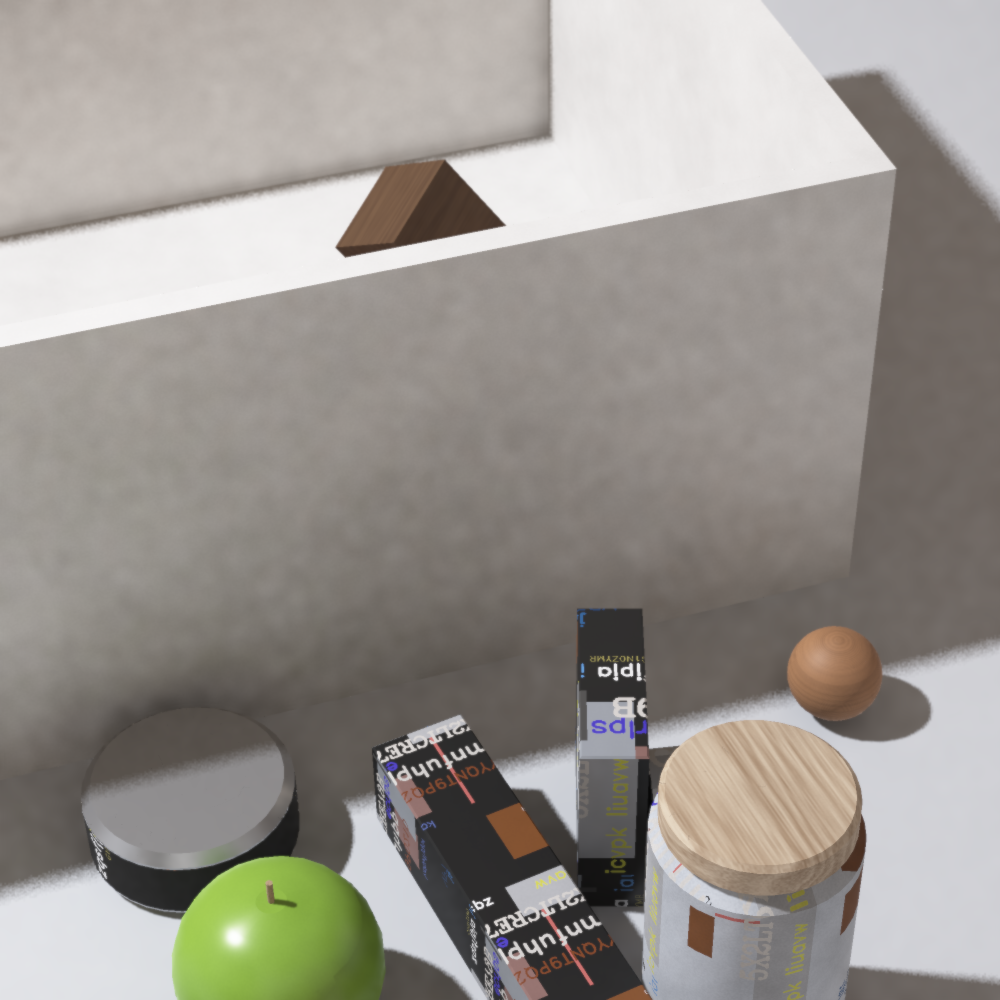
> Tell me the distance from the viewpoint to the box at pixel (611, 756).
866 millimeters
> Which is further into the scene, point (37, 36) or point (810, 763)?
Point (37, 36)
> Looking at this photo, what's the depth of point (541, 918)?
865 millimeters
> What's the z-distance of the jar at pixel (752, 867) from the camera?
763 millimeters
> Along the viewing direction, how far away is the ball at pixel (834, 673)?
970 millimeters
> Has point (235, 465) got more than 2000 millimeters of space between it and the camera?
No
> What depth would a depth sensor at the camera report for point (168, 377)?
872 millimeters
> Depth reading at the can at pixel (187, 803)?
921 millimeters
